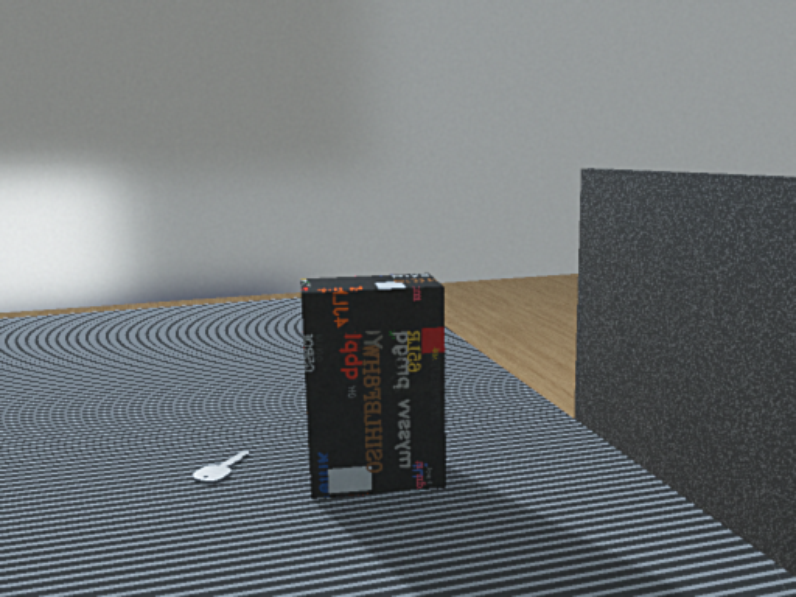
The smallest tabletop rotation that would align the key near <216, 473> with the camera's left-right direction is 65 deg.
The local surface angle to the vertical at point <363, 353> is 0 deg.
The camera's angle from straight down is 79 deg.
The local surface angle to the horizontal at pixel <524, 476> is 0 deg.
